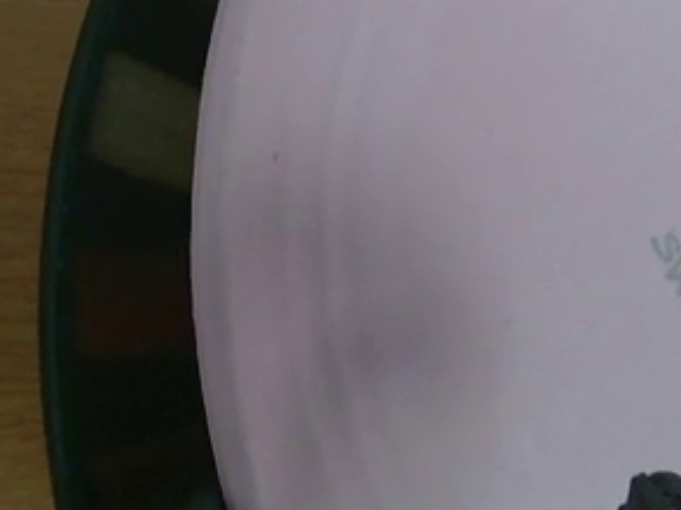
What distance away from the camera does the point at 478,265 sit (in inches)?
4.42

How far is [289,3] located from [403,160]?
0.023m

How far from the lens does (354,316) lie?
0.101 metres

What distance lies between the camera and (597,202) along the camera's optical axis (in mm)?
122

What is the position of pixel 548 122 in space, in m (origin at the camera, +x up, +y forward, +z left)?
(0.017, 0.119, -0.028)

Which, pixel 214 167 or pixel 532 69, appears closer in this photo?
pixel 214 167

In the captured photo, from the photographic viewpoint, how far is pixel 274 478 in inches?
3.53

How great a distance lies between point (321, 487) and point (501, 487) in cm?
2.7

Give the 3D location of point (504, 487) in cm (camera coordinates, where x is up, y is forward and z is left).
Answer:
(-2.8, 11.0, -2.0)

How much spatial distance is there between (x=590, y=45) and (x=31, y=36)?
3.42 inches

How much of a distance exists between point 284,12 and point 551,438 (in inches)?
2.44

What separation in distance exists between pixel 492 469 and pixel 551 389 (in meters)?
0.014

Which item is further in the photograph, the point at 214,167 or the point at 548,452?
the point at 548,452

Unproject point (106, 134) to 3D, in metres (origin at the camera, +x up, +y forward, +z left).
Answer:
(0.013, 0.097, 0.024)

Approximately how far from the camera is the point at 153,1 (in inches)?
3.88

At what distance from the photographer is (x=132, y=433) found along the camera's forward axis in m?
0.097

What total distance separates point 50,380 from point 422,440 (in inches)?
1.60

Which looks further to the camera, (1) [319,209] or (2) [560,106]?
(2) [560,106]

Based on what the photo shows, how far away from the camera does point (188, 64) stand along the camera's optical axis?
0.329ft

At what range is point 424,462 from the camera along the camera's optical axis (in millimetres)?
105

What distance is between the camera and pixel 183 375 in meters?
0.099
